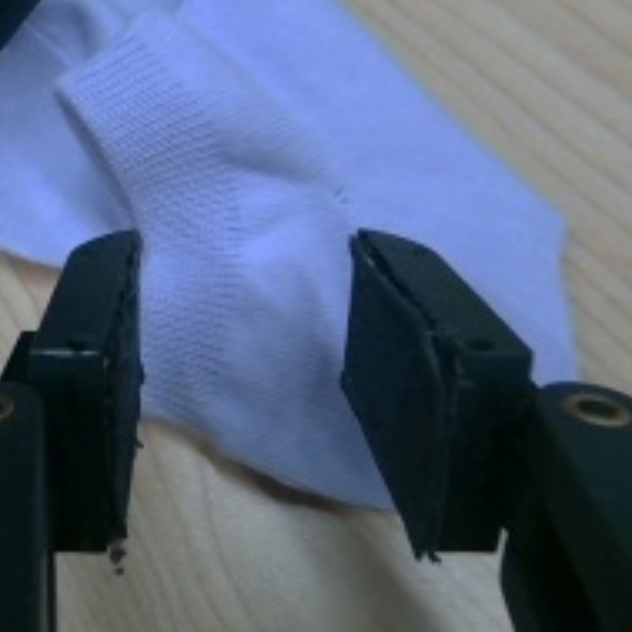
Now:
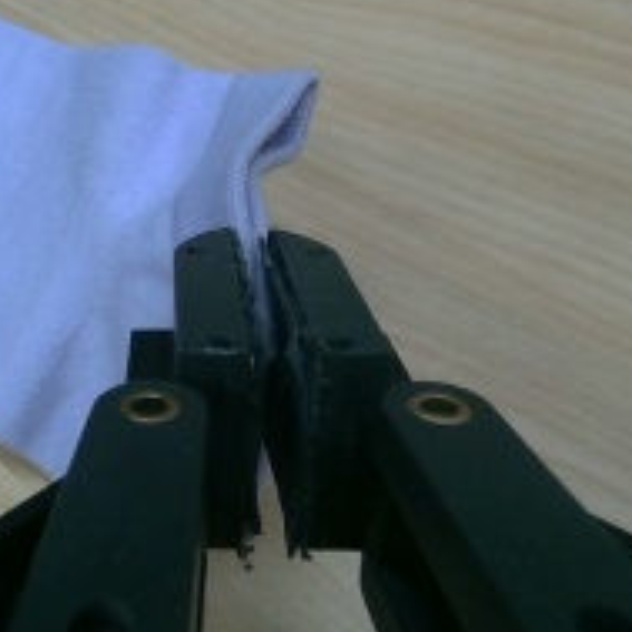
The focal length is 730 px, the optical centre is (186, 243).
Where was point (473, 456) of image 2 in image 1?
on the gripper
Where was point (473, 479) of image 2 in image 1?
on the gripper
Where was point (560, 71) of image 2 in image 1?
out of view
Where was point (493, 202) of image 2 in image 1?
out of view
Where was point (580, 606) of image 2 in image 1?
on the gripper
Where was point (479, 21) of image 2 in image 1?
out of view
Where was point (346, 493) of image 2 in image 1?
on the gripper
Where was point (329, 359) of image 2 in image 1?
on the gripper
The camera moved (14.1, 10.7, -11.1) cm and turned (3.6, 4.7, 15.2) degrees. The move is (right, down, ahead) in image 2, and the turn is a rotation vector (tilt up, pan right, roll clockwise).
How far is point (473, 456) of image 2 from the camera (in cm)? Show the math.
Match in image 1: it moves with the camera, so can't triangulate
Depth: about 6.2 cm
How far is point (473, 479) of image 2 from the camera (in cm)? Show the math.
Match in image 1: it moves with the camera, so can't triangulate
Depth: about 5.9 cm
